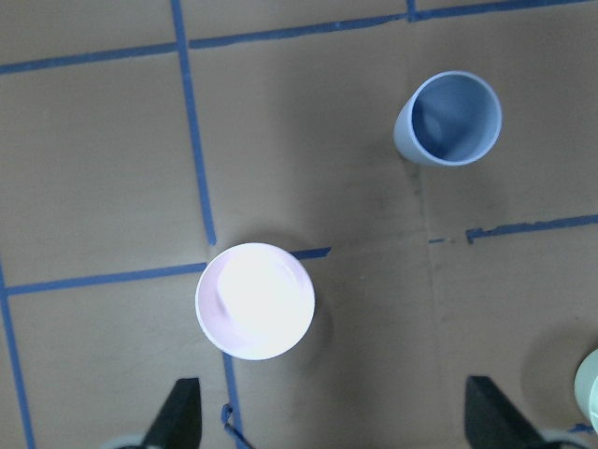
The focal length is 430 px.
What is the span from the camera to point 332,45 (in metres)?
0.457

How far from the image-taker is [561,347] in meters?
0.482

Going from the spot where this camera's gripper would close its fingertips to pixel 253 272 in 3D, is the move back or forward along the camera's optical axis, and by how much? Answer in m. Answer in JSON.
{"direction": "forward", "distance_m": 0.310}

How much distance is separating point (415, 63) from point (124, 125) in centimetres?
31.7

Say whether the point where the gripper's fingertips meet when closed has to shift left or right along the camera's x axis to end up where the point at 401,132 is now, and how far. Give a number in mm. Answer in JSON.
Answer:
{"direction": "right", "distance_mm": 80}

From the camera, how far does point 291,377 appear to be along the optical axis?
1.591 feet

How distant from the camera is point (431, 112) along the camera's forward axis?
444 mm

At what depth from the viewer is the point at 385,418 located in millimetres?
489

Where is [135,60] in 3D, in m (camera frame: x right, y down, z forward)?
(-0.178, -0.173, 0.458)

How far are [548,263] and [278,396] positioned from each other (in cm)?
33.4

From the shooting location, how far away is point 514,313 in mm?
479

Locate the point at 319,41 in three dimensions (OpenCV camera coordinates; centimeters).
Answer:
(1.7, -19.2, 45.6)

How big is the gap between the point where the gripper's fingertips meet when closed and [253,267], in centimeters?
31.7

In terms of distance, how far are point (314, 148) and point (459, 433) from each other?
36.0 cm

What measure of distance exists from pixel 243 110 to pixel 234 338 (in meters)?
0.241

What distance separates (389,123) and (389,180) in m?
0.061

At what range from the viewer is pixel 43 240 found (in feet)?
1.551

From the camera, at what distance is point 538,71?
1.506 feet

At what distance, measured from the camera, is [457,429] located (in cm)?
49.0

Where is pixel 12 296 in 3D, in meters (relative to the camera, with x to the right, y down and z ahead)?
(-0.322, 0.080, 0.477)

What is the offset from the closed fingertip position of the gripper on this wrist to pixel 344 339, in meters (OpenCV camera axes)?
(0.034, 0.070, 0.321)

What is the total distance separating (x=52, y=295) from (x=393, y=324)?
379 millimetres
